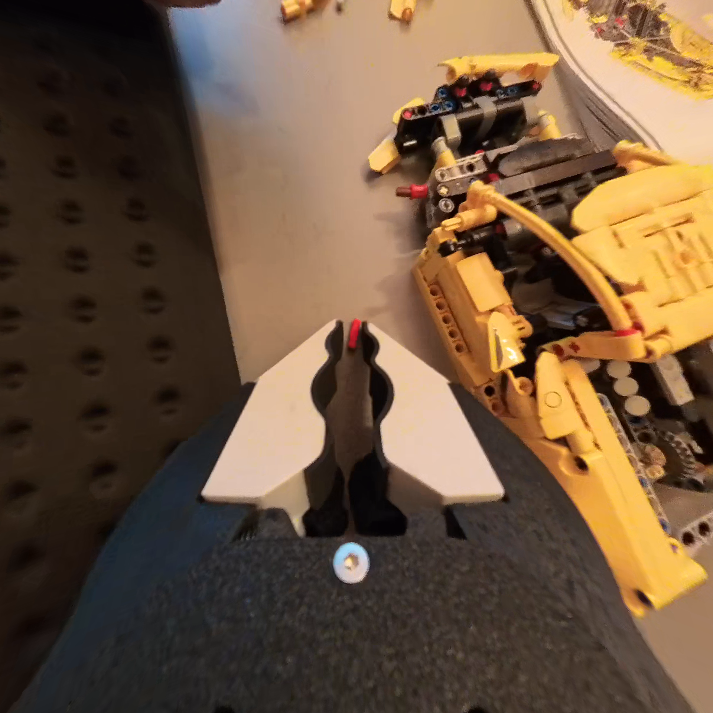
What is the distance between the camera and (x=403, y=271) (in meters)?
0.164

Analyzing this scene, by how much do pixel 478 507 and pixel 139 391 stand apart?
124mm

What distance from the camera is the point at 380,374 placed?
0.101 meters

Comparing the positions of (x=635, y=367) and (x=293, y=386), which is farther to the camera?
(x=635, y=367)

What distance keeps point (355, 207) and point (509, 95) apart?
4.06 inches

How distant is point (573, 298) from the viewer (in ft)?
0.462

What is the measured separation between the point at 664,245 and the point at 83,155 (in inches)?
9.11

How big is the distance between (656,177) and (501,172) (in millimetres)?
53

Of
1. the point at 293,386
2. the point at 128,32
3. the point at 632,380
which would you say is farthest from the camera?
the point at 128,32

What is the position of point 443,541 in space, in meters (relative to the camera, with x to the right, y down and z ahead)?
(0.015, 0.032, 0.052)

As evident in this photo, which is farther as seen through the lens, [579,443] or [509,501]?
[579,443]

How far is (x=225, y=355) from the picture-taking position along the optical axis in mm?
135

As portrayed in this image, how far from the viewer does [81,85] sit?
0.135 metres

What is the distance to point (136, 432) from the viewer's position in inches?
4.47

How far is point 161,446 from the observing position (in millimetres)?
115

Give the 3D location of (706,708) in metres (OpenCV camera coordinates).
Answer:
(0.165, 0.166, 0.141)

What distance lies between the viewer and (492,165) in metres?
0.147

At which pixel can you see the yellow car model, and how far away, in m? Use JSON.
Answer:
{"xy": [559, 308], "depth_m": 0.139}
